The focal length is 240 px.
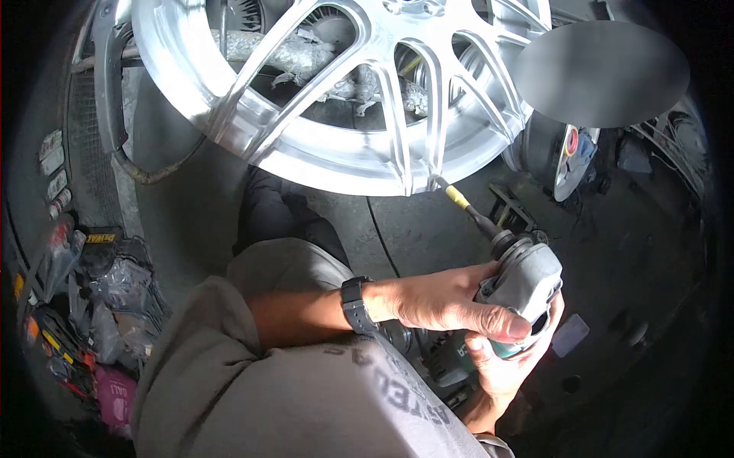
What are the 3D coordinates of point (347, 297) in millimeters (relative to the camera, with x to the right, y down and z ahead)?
(-14, 64, 232)

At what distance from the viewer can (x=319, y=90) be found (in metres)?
0.181

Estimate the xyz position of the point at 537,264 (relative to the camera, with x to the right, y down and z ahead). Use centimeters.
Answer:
(13.4, 2.3, 14.0)

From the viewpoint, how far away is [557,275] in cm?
13.9

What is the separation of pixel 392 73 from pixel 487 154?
19.6 centimetres

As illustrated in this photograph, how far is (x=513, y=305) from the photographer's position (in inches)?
5.97

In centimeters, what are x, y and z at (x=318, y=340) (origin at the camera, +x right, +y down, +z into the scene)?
(-4.7, 11.8, 23.8)

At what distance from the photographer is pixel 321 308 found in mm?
233

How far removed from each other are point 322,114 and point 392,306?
98.0 centimetres

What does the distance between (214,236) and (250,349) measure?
1.115 ft

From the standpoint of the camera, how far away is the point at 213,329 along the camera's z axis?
204mm

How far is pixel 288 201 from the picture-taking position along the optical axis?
626 mm

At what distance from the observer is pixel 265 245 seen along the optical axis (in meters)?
0.466

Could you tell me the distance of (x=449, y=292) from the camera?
0.614ft

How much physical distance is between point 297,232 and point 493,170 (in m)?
1.806

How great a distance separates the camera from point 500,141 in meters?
0.299
